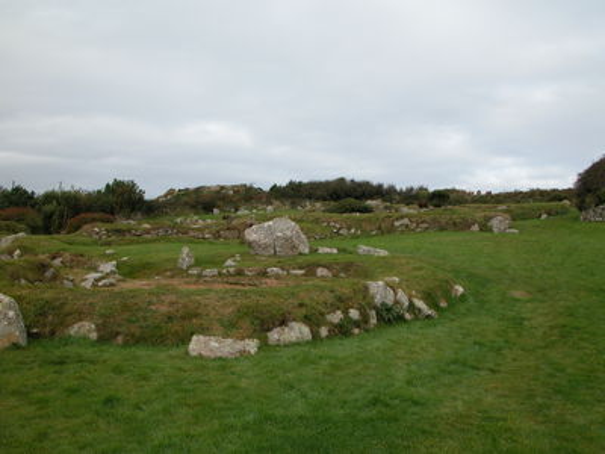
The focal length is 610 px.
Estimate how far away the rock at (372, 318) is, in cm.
760.0
